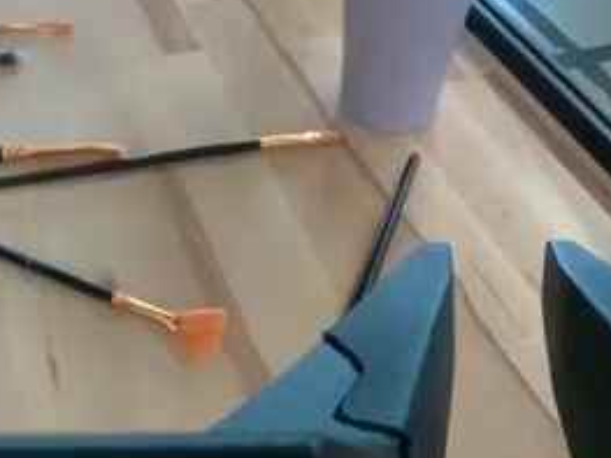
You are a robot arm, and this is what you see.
Along the camera's viewing axis, point (147, 405) is 12 inches out.
Along the camera's viewing axis, the thin brush at (384, 226) is 15 inches out.
Along the camera's viewing axis, the lilac cup at (407, 3) is 15 inches out.
